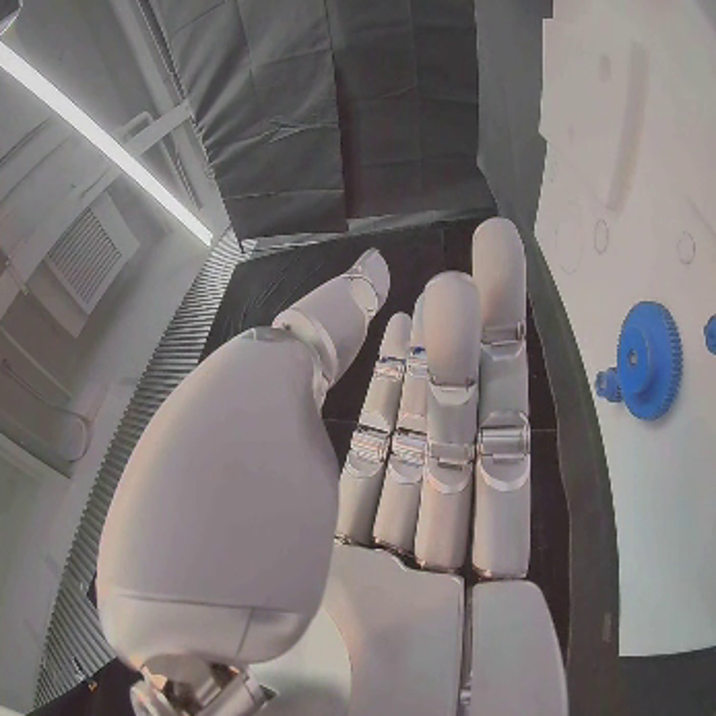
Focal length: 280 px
(1) Nearer to camera: point (535, 228), or point (91, 180)?
a. point (91, 180)
b. point (535, 228)
Solution: b
(2) Nearer to camera: point (351, 124), or point (254, 306)?
a. point (351, 124)
b. point (254, 306)
Solution: a
(3) Nearer to camera: point (67, 362), or point (190, 271)?
a. point (190, 271)
b. point (67, 362)
Solution: b
